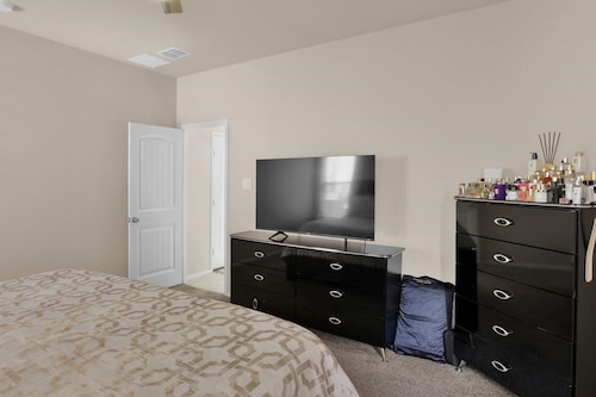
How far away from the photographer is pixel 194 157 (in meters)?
5.01

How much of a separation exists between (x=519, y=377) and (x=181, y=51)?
3922mm

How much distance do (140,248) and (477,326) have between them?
11.4 feet

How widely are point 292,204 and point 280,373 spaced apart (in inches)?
88.9

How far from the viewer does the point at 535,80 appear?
2.69m

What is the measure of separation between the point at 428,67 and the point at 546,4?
843mm

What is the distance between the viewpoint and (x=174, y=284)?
15.3 feet

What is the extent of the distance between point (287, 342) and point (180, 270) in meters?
3.59

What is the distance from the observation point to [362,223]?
10.3ft

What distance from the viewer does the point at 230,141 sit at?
4251 mm

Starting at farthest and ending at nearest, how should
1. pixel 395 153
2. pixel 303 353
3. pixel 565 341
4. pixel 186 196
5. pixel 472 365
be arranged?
pixel 186 196
pixel 395 153
pixel 472 365
pixel 565 341
pixel 303 353

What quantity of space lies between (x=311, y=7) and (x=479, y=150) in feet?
5.64

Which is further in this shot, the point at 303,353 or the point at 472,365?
the point at 472,365

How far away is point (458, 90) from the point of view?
9.77 feet

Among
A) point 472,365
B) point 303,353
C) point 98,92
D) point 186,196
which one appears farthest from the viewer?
point 186,196

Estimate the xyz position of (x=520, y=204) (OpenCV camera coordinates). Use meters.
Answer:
(1.32, 0.03, 2.28)

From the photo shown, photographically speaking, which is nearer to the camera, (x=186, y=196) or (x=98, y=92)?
(x=98, y=92)

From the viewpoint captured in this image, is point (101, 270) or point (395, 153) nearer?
point (395, 153)

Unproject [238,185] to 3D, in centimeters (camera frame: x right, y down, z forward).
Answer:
(-71, -16, 425)

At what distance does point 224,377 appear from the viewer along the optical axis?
1.23 meters

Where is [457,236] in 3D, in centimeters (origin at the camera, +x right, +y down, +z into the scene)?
(113, 27, 271)

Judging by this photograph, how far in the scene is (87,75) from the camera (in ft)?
12.3

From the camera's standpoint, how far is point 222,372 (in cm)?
125
